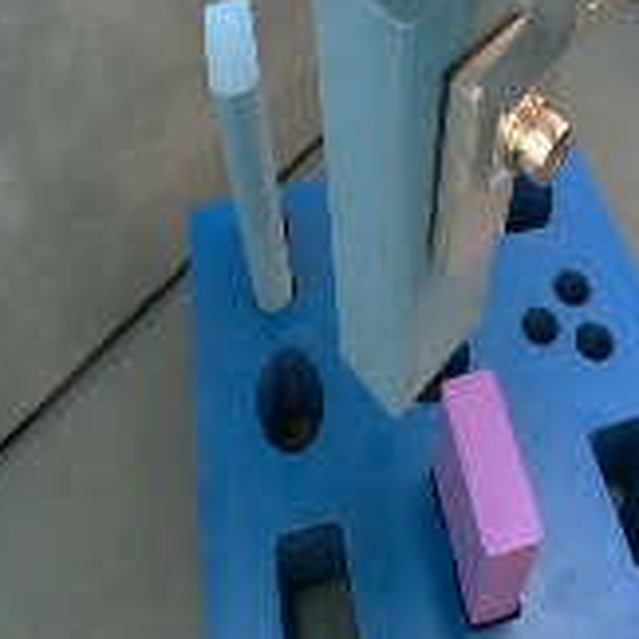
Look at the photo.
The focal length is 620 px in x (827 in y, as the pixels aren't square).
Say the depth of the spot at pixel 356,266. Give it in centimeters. Around 16.2 centimeters.
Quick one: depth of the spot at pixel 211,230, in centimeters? 35.1 centimeters.
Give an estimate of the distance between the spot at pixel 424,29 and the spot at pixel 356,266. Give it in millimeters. Straight line: 64 millimeters.
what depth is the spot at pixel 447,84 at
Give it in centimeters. That's 11.5 centimeters.
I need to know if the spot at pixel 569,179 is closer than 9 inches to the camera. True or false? false
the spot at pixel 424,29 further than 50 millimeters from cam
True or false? true
